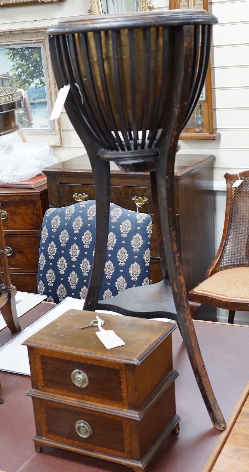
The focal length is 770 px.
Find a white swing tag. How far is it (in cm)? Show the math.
Pixel: (59, 102)
Edges: (50, 121), (68, 83)
Span in the image = √((68 − 50)² + (121 − 83)²) = 42 px
Real span ≈ 8.5 cm
Depth = focal length × real span ÷ span in the image = 770 × 8.5 ÷ 42 = 155.8 cm
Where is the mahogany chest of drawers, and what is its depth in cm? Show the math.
Pixel: (140, 185)
Edges: (55, 164), (213, 238)
Span in the image = √((213 − 55)² + (238 − 164)²) = 174 px
Real span ≈ 78.2 cm
Depth = focal length × real span ÷ span in the image = 770 × 78.2 ÷ 174 = 346.1 cm
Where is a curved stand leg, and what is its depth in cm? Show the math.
Pixel: (182, 291)
Edges: (158, 163), (220, 430)
Span in the image = √((220 − 158)² + (430 − 163)²) = 274 px
Real span ≈ 58.4 cm
Depth = focal length × real span ÷ span in the image = 770 × 58.4 ÷ 274 = 164.1 cm
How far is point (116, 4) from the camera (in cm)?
352.9
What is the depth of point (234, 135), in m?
3.54
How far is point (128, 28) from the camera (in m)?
1.46
